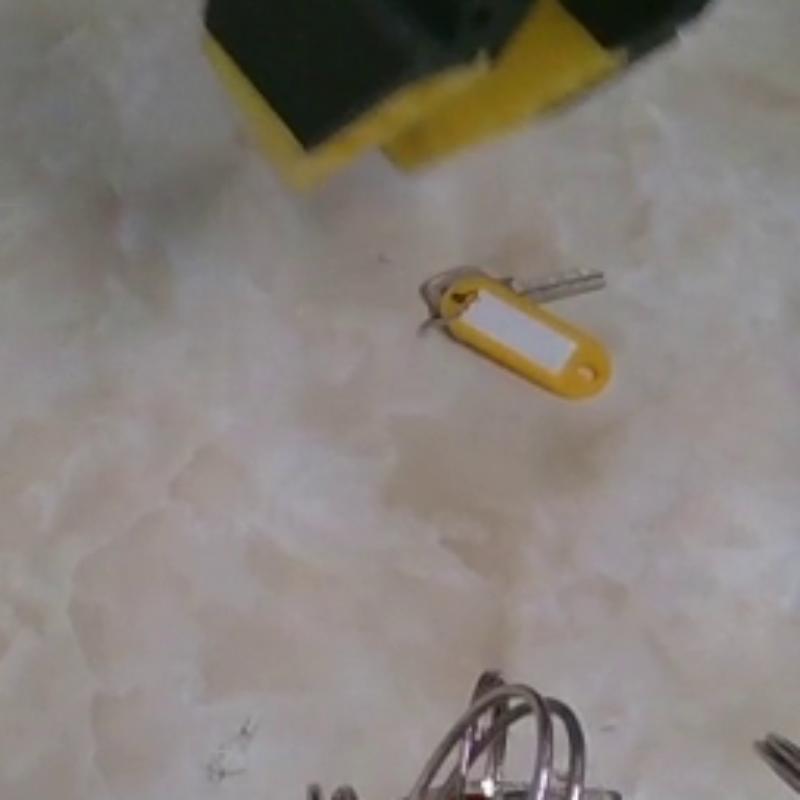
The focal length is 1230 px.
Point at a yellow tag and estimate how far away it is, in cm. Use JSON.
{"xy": [485, 310], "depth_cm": 32.8}
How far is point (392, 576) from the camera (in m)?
0.283
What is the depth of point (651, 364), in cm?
33.0
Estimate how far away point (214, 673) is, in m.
0.264
